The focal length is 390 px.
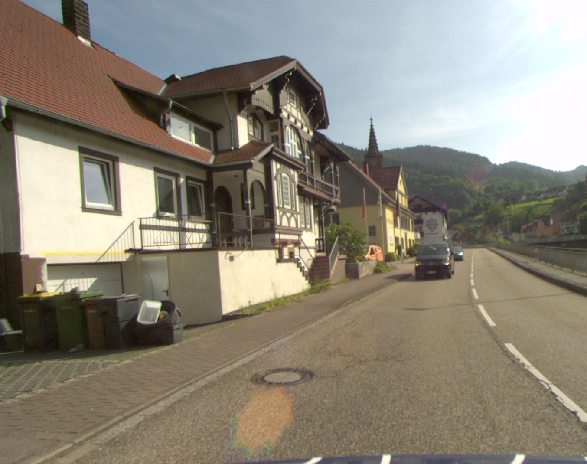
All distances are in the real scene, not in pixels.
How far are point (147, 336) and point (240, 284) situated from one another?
4458mm

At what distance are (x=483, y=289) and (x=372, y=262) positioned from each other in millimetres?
9739

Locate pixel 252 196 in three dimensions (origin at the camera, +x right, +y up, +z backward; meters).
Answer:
(-1.35, 1.33, -16.06)

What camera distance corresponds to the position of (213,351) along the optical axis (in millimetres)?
7405

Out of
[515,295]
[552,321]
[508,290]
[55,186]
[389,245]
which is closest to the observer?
[552,321]

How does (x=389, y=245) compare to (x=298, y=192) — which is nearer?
(x=298, y=192)

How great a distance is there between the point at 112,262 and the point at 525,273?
72.8ft

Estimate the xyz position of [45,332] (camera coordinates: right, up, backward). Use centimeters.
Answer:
(-427, -183, -824)

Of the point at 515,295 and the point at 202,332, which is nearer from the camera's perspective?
the point at 202,332

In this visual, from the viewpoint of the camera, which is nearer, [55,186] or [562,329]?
[562,329]

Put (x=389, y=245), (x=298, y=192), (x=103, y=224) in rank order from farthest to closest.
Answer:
(x=389, y=245) → (x=298, y=192) → (x=103, y=224)

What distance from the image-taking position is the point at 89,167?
11.5 meters

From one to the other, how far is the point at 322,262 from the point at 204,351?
12.5 meters

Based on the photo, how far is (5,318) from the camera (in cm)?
953

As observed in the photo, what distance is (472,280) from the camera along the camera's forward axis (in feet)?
62.8

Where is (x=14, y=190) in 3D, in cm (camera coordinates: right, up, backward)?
(-539, 78, -961)

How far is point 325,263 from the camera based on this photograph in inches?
766

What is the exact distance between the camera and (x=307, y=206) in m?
19.4

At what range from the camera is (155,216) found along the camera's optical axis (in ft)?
42.3

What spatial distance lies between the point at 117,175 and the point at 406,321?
848 cm

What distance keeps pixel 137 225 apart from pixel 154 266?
4.55ft

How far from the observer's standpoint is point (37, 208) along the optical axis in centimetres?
1000

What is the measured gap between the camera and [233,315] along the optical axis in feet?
36.8
